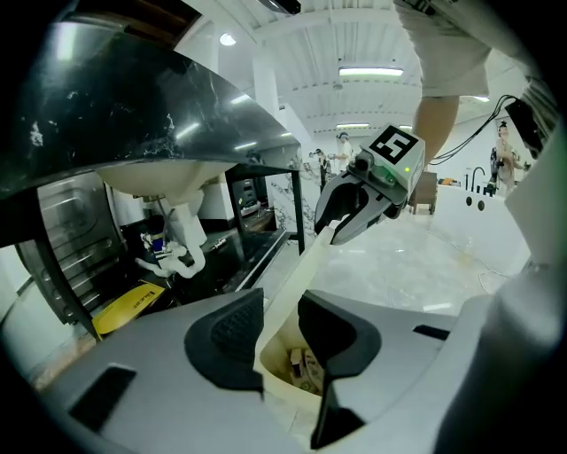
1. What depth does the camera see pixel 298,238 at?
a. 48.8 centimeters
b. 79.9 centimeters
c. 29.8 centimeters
b.
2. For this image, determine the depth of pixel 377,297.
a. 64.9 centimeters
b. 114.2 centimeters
a.
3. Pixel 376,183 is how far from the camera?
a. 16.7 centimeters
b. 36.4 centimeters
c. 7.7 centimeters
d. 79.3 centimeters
a.
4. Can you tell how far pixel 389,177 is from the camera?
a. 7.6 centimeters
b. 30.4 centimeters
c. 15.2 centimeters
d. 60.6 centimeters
c.
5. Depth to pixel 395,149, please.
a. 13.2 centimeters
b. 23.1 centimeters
a.
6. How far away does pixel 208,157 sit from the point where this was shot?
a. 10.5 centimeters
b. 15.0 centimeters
b.
